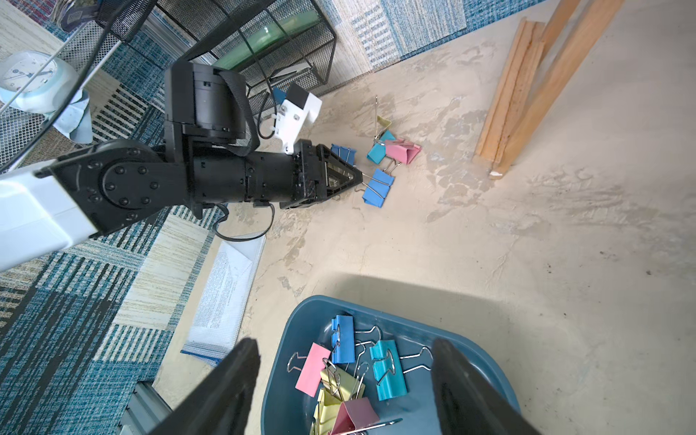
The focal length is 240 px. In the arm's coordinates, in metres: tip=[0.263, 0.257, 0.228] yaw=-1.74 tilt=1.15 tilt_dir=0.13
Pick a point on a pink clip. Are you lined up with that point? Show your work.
Pink clip: pixel (310, 373)
Spot straight below the gripper: (462, 379)
Offset right in the picture ~ -0.170 m
Offset up in the picture ~ 0.007 m
Picture right, in the arm's axes = (cos(yaw), sin(yaw)) = (cos(-1.74), sin(-1.74)) = (-0.168, -0.986)
Picture up, in the arm's axes = (-sin(yaw), cos(yaw)) = (0.986, -0.168)
Move = offset right * picture right + offset up * picture up = -0.170 * (-0.168, -0.986) + 0.007 * (0.986, -0.168) = (0.035, 0.166) m
New position = tip + move = (0.263, 0.257) + (0.035, 0.166) = (0.298, 0.423) m
Length of the move = sqrt(0.035**2 + 0.166**2) = 0.170 m
Lined up (within 0.02 m)? 0.170 >= 0.02, so no
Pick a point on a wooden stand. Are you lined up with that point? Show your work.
Wooden stand: pixel (535, 38)
Spot straight below the gripper: (462, 379)
Offset right in the picture ~ 0.179 m
Offset up in the picture ~ 0.322 m
Picture right, in the arm's axes = (cos(yaw), sin(yaw)) = (cos(-1.74), sin(-1.74)) = (-0.168, -0.986)
Picture up, in the arm's axes = (-sin(yaw), cos(yaw)) = (0.986, -0.168)
Move = offset right * picture right + offset up * picture up = 0.179 * (-0.168, -0.986) + 0.322 * (0.986, -0.168) = (0.287, -0.231) m
New position = tip + move = (0.263, 0.257) + (0.287, -0.231) = (0.550, 0.026) m
Length of the move = sqrt(0.287**2 + (-0.231)**2) = 0.368 m
Lined up (within 0.02 m)? 0.368 >= 0.02, so no
